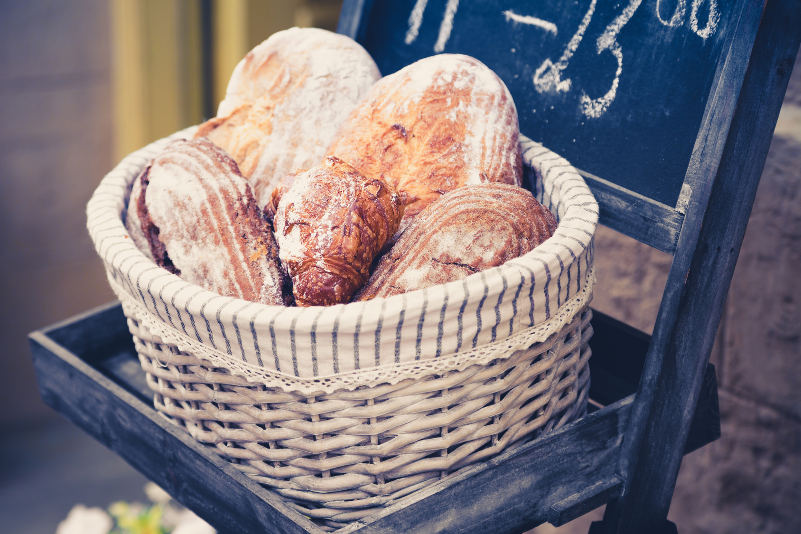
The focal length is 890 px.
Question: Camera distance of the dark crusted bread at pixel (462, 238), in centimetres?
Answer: Approx. 68.5 cm.

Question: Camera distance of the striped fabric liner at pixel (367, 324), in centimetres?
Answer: Approx. 58.8 cm.

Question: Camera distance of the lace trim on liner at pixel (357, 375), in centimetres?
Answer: Approx. 60.8 cm.

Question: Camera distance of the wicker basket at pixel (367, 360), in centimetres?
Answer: Approx. 60.4 cm.

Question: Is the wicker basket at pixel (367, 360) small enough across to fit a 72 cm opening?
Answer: Yep.

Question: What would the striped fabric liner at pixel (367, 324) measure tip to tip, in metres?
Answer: Approx. 0.319 m.

